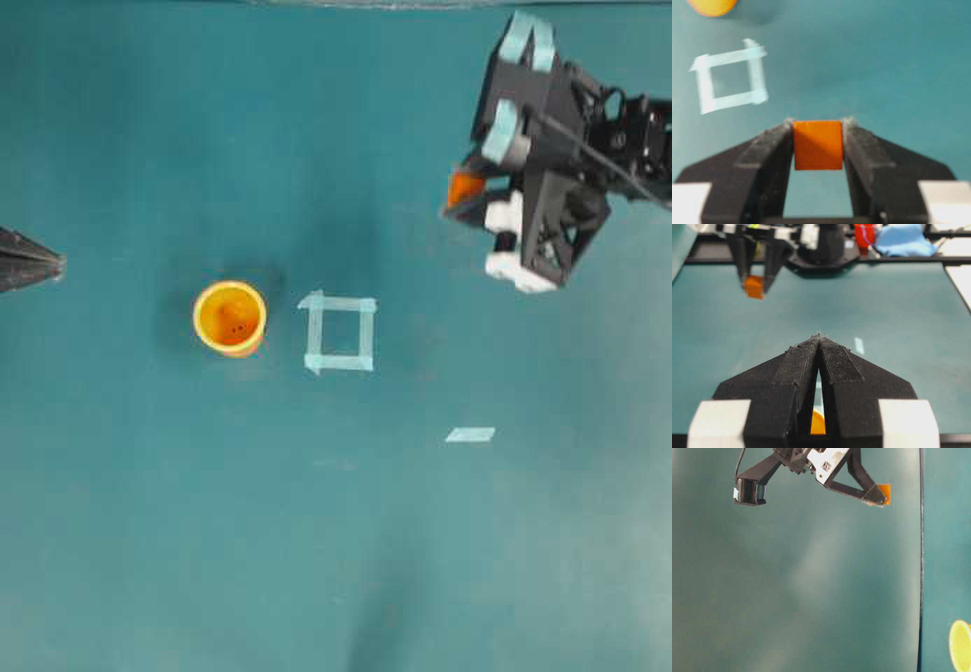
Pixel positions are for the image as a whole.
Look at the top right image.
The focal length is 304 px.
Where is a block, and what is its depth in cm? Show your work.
Pixel: (817, 145)
Endpoints: (817, 121), (818, 170)
Size in the image = sqrt((818 - 817)**2 + (170 - 121)**2) = 49 px
Real size ~ 2.4 cm
Depth = focal length * real size / size in the image = 304 * 2.4 / 49 = 14.9 cm
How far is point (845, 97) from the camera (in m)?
0.31
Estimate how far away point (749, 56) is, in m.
0.31
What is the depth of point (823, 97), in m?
0.31
